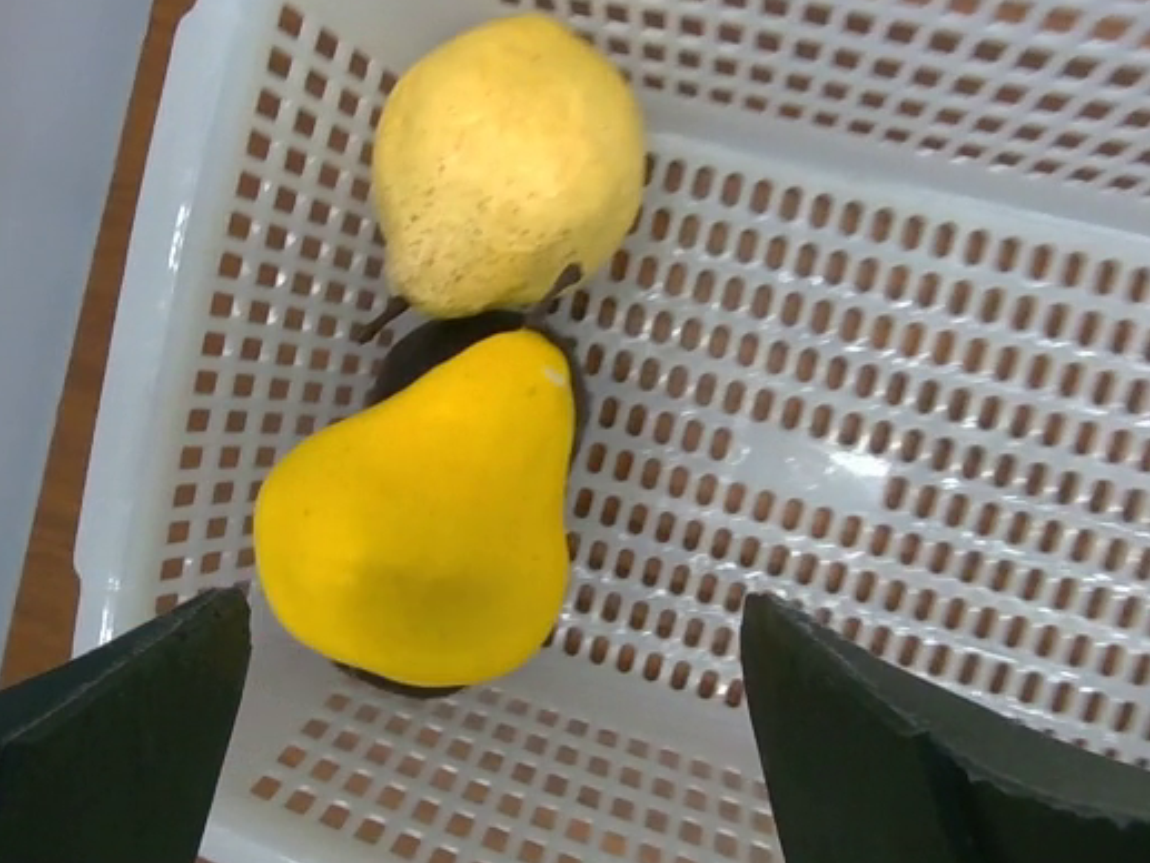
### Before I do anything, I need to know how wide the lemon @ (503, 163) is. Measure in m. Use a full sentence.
Edge to edge, the lemon @ (503, 163) spans 0.075 m.

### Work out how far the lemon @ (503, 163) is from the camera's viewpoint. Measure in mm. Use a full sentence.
Along the camera's viewing axis, the lemon @ (503, 163) is 215 mm out.

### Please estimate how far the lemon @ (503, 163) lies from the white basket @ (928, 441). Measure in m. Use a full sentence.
The vector from the lemon @ (503, 163) to the white basket @ (928, 441) has a length of 0.157 m.

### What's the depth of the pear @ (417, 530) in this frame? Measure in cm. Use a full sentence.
Looking through the camera, the pear @ (417, 530) is about 19.5 cm away.

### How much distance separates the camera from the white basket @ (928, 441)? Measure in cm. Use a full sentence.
From where the picture was taken, the white basket @ (928, 441) is about 27.0 cm away.

